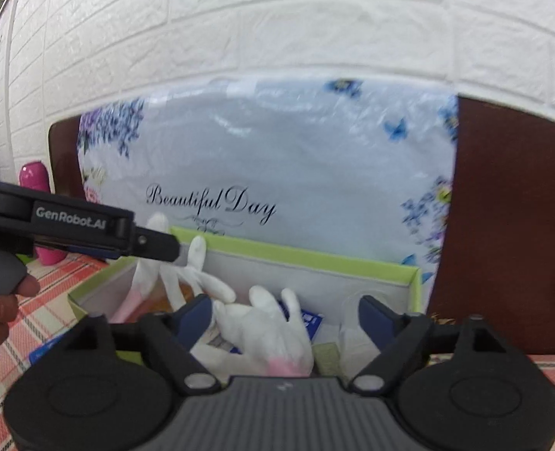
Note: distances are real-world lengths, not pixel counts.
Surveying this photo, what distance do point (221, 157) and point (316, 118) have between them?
0.331 ft

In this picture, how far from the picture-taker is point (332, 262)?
0.862 ft

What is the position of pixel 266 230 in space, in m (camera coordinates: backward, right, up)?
(-0.285, -0.011, -0.005)

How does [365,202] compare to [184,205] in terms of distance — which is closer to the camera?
[365,202]

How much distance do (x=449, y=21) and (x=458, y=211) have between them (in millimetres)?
171

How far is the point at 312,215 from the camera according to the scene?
0.26 m

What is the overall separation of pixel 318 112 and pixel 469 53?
0.495 ft

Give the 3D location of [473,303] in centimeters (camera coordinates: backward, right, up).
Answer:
(-22.7, 19.2, -7.6)

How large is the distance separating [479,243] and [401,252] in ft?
0.25

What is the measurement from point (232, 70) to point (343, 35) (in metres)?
0.12

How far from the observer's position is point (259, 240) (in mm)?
293

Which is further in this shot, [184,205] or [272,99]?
[184,205]

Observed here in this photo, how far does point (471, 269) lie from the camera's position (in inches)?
8.61

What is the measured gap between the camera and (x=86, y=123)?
0.35 meters

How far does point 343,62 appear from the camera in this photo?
22.1 cm

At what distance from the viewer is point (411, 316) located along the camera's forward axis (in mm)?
87

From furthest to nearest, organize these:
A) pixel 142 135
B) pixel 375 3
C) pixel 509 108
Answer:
pixel 142 135, pixel 375 3, pixel 509 108

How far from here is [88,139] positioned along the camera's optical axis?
0.35 m

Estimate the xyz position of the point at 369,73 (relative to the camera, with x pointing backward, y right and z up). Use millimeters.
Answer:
(-217, 79, 133)

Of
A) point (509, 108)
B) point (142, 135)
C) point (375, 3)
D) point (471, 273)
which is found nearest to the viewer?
point (509, 108)

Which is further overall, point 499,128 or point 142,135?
point 142,135

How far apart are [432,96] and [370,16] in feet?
0.30

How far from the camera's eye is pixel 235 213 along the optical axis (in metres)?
0.29
